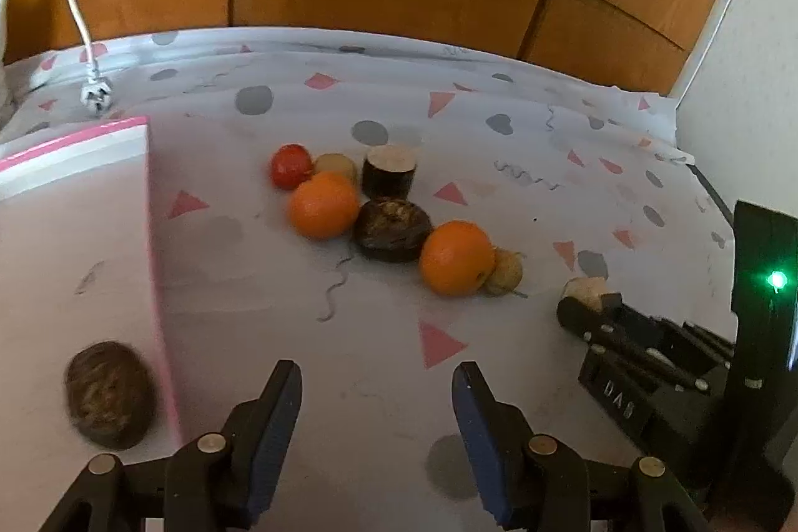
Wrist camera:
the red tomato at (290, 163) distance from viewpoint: 8.9in
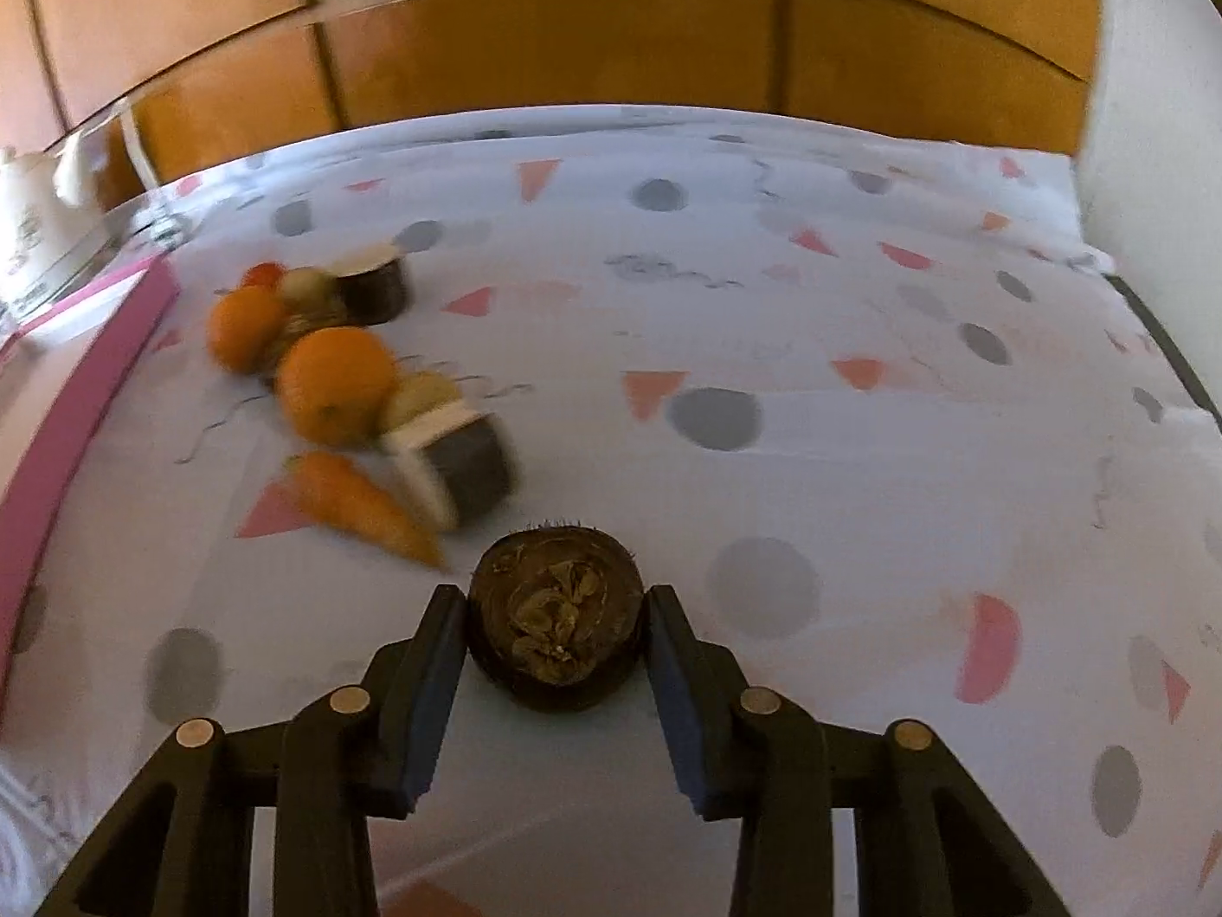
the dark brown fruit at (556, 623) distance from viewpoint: 4.0in
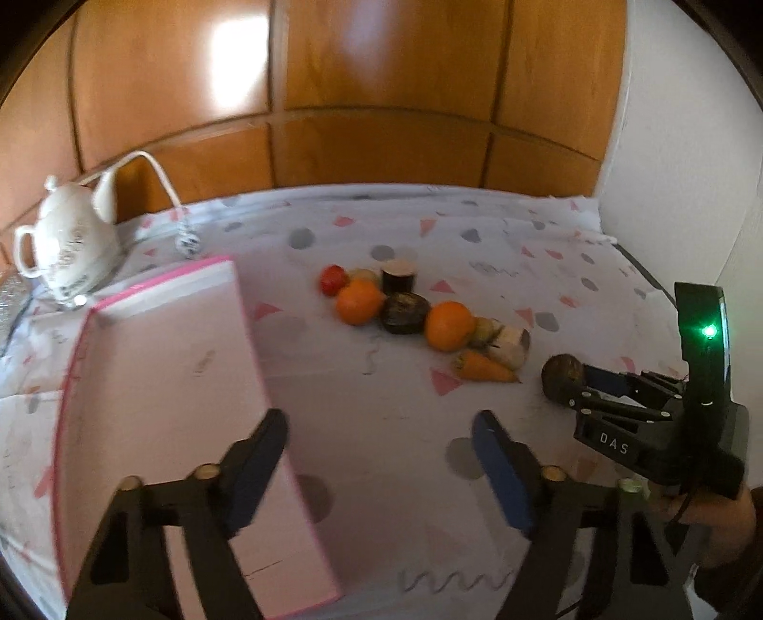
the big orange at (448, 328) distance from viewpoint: 8.6in
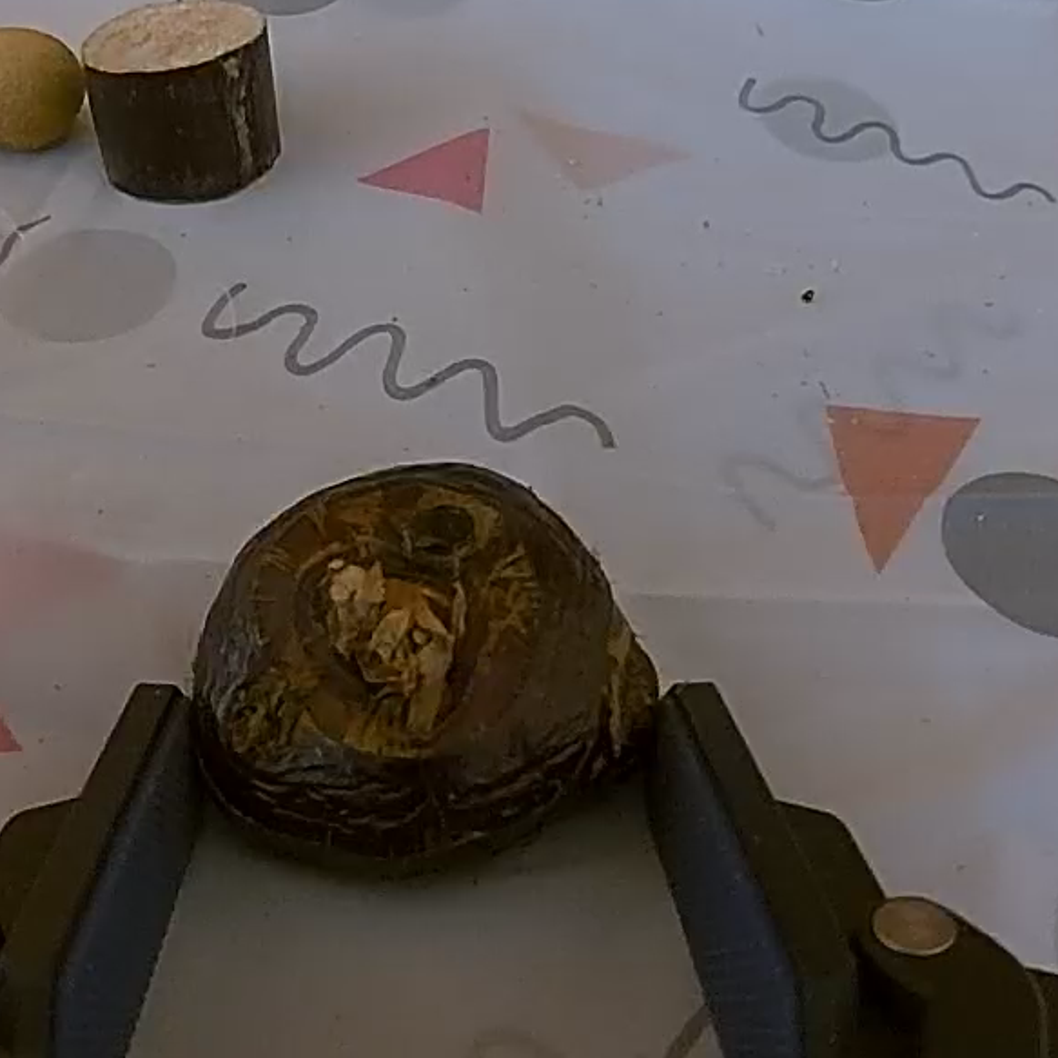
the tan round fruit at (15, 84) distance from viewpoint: 7.7in
